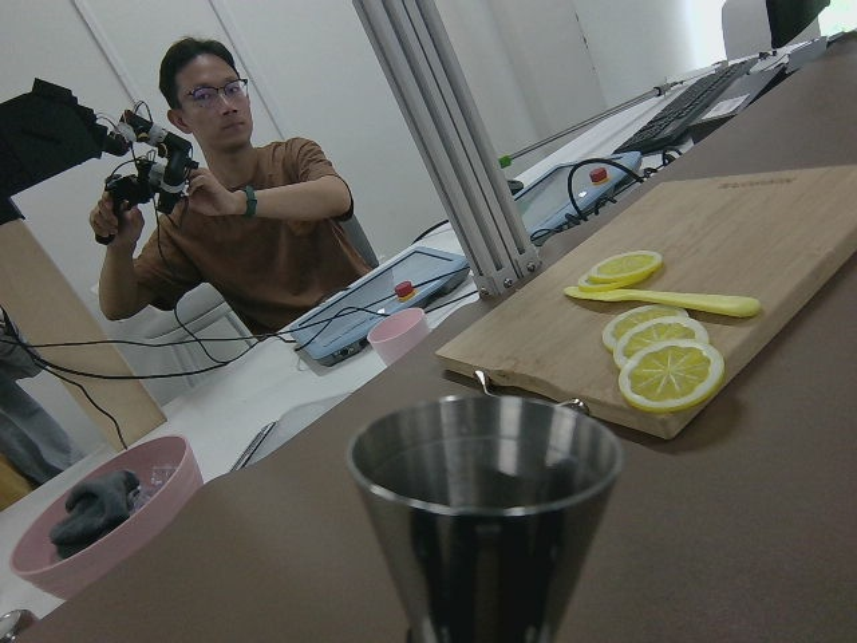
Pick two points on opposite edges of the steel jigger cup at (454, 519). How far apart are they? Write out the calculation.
True size ~ 6.5 cm
Edges: (371, 519), (599, 519)
Apparent size = 599 - 371 = 228 px
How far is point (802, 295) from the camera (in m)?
0.398
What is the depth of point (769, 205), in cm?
51.1
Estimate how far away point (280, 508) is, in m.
0.466
